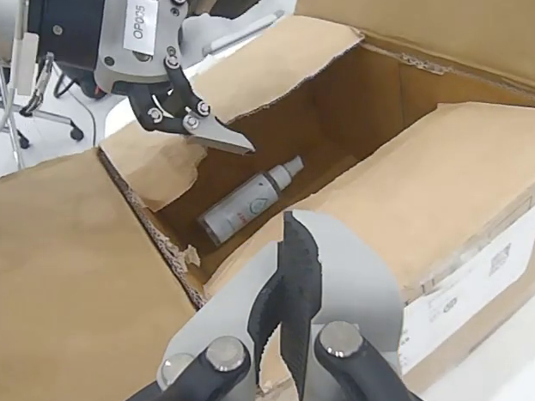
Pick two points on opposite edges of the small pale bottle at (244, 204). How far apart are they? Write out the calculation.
Real size ≈ 12.1 cm
Edge pixels: (207, 234), (301, 159)
Apparent size = sqrt((301 - 207)^2 + (234 - 159)^2) = 120 px
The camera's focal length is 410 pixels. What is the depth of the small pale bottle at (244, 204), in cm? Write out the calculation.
Distance = focal length * real size / apparent size = 410 * 12.1 / 120 = 41.3 cm
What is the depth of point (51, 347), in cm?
20.7
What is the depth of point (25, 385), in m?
0.194
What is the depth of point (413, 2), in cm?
29.2
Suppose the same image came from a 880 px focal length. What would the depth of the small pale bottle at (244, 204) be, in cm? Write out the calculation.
Distance = focal length * real size / apparent size = 880 * 12.1 / 120 = 88.7 cm
